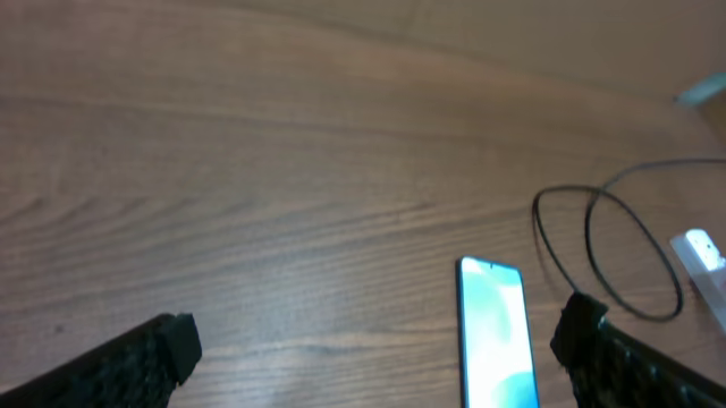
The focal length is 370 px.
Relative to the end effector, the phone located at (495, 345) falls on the right.
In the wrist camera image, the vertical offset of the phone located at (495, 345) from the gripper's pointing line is 0.19 m down.
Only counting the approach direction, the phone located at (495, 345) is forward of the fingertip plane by 0.17 m.
